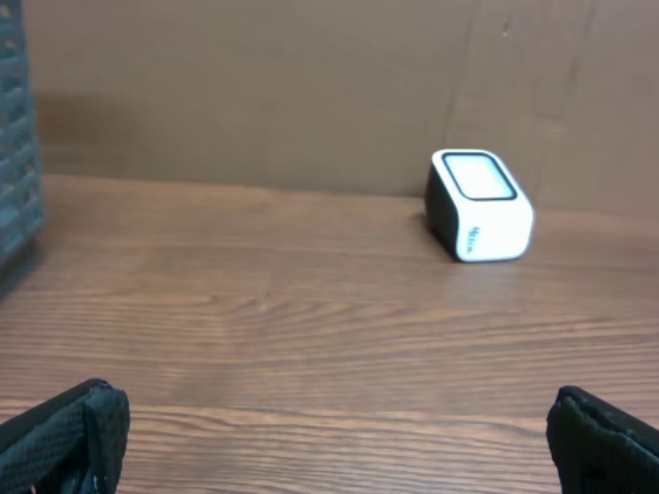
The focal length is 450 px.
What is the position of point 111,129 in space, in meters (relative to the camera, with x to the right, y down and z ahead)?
(-0.291, -0.157, 0.597)

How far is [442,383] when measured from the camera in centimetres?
33.0

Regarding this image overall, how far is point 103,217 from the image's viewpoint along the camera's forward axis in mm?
512

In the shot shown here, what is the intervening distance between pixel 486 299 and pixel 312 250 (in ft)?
0.607

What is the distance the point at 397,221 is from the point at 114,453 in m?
0.489

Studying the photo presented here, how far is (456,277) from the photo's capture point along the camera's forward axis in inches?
18.05

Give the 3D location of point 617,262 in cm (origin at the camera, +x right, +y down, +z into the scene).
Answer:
(33.4, 1.8, 51.1)

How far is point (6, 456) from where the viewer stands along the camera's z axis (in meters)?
0.065

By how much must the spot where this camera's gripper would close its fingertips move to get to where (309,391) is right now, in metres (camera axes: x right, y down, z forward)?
(-0.014, 0.068, 0.219)

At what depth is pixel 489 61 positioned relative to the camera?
1.798 feet

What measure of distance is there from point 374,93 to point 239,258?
0.914 feet

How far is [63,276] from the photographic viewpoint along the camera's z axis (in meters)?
0.409

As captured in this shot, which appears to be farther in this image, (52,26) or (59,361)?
(52,26)

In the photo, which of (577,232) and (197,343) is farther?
(577,232)

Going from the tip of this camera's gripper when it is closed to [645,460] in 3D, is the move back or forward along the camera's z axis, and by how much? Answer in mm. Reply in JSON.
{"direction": "back", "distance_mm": 29}

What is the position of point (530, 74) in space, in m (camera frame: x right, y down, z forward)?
(0.253, -0.217, 0.556)

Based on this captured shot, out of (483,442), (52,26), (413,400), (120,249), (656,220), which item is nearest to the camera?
(483,442)

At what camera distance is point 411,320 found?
15.43 inches

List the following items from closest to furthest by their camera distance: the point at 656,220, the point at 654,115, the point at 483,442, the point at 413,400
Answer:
the point at 483,442, the point at 413,400, the point at 654,115, the point at 656,220

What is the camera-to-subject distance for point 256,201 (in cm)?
58.2

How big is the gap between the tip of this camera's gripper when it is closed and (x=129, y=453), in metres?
0.222

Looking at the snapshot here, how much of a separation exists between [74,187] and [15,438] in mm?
592

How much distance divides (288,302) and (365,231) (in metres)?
0.168

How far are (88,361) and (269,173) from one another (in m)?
0.366

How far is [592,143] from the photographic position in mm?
598

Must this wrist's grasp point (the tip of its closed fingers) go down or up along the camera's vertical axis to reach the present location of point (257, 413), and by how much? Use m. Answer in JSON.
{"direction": "down", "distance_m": 0.076}

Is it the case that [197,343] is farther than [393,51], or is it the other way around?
[393,51]
